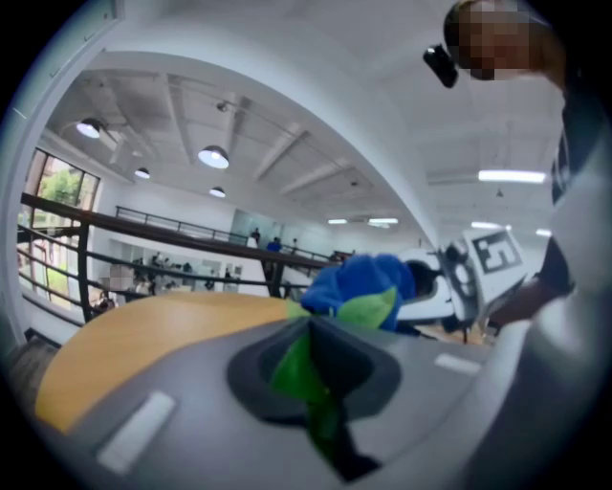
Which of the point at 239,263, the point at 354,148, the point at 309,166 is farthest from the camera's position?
the point at 239,263

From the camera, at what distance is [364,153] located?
129.3 centimetres

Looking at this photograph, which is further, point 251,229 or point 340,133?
point 251,229

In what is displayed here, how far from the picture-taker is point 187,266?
4345mm

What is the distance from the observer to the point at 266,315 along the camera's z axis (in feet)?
1.847

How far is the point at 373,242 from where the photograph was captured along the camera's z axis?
5.504m

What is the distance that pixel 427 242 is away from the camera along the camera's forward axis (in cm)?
337.5

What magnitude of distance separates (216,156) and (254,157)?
264.9 cm

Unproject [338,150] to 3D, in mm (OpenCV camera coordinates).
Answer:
(323, -968, 1286)

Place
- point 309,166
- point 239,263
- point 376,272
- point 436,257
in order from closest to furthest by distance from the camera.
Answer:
point 376,272
point 436,257
point 309,166
point 239,263

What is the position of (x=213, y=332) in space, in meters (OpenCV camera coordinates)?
(-0.284, 0.264, 0.355)

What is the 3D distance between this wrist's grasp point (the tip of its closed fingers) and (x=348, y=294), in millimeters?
42

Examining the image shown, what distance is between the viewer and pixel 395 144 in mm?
1757

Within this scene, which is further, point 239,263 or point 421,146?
point 239,263

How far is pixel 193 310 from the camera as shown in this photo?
41.9 cm

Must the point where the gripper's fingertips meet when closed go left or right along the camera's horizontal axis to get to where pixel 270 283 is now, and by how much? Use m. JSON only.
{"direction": "left", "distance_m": 0.273}

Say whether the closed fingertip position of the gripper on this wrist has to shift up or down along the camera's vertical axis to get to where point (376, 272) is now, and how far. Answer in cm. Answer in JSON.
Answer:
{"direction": "up", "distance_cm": 2.7}

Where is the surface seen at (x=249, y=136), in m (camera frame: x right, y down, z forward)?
(-1.511, -2.868, 3.074)

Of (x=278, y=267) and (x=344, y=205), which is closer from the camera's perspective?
(x=278, y=267)

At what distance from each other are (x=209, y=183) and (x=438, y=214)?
26.778 feet

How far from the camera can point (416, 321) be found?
12.4cm

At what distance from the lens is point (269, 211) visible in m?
5.991

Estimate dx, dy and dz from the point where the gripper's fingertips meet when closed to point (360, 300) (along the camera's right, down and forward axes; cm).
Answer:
(3.6, -0.9, 0.2)

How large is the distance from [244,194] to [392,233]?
6054mm

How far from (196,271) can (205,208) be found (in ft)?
7.835

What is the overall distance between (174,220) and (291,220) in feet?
15.433

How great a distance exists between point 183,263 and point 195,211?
6.362 feet
